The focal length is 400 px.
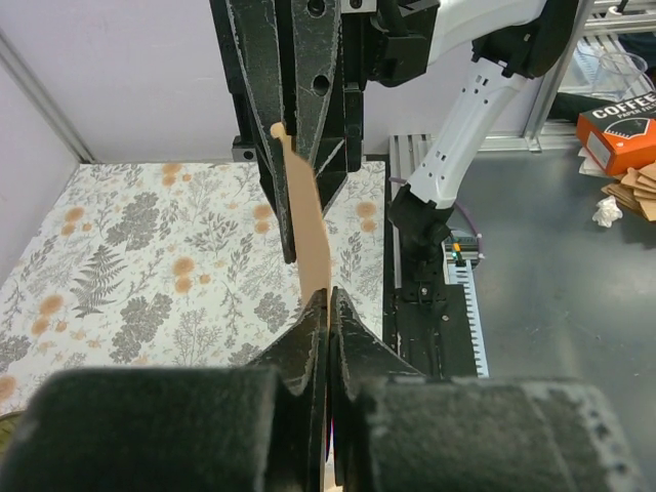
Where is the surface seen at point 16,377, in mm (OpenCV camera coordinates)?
(-506, 208, 634)

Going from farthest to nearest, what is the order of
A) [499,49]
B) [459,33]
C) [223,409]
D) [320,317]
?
[499,49] → [459,33] → [320,317] → [223,409]

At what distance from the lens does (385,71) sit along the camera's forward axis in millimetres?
304

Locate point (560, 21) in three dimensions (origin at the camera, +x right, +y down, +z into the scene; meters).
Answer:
(0.240, -0.241, 0.422)

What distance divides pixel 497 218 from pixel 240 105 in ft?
2.04

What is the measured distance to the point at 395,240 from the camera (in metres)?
0.72

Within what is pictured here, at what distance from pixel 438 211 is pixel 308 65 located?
415mm

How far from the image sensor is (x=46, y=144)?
2.816ft

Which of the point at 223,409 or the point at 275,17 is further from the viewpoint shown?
the point at 275,17

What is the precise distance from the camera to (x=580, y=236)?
0.70 metres

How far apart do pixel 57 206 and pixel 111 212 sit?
0.13m

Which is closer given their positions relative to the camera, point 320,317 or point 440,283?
point 320,317

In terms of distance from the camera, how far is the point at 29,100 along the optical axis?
2.679 ft

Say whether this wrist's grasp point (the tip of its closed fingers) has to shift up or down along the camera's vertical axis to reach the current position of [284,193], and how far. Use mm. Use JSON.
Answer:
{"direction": "up", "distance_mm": 44}

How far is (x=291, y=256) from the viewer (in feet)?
0.60

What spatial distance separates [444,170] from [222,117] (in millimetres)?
533

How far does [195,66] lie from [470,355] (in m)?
0.72

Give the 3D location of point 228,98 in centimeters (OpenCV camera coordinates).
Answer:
(-21.9, -30.6, 82.6)

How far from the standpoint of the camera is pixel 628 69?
923 millimetres

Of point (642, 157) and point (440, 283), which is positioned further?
point (642, 157)

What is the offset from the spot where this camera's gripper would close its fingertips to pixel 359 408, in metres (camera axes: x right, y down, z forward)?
(0.005, -0.003, -0.107)

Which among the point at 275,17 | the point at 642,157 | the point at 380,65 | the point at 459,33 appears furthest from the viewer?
the point at 642,157

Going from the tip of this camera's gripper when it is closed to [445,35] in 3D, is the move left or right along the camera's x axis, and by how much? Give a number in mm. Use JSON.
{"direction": "right", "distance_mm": 97}

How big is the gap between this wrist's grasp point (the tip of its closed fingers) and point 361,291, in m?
0.53

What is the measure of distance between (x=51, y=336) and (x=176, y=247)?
250mm

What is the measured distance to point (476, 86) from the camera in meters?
0.48

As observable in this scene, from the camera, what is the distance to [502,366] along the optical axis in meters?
0.58
